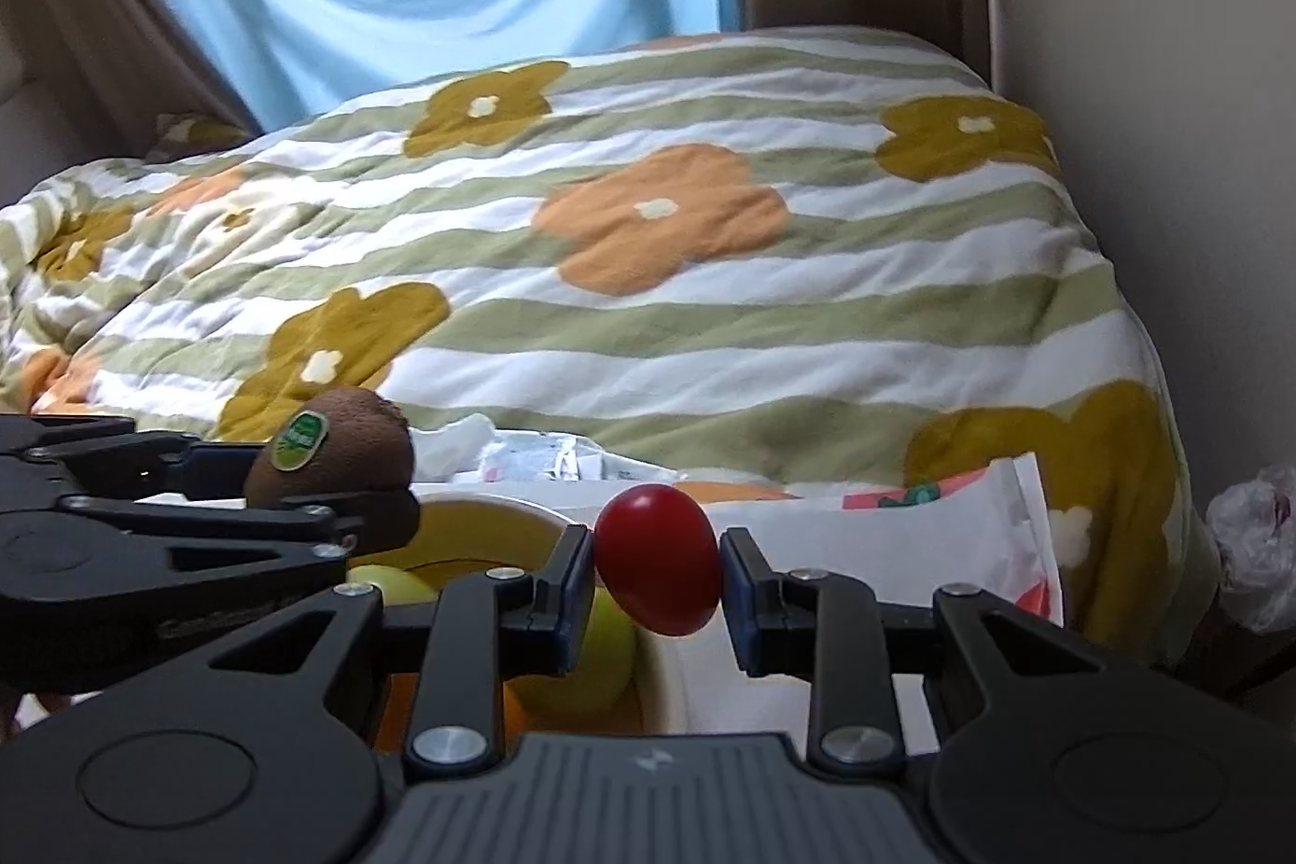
**Question:** Of the small red fruit at <659, 559> or the kiwi, which would a right-moving sweep hit last?
**Answer:** the small red fruit

**Question:** In a copy of this image mirrored left-to-right, is the small red fruit at <659, 559> to the left or right of the kiwi?
**Answer:** left

**Question:** If the camera's far clipping plane were pulled steadily inward, which of the kiwi or the small red fruit at <659, 559> would get clipped first?
**Answer:** the kiwi

**Question:** If this scene were split into depth-ordered layers for compositing, would the layer for the small red fruit at <659, 559> sit below the layer for the kiwi?
**Answer:** no

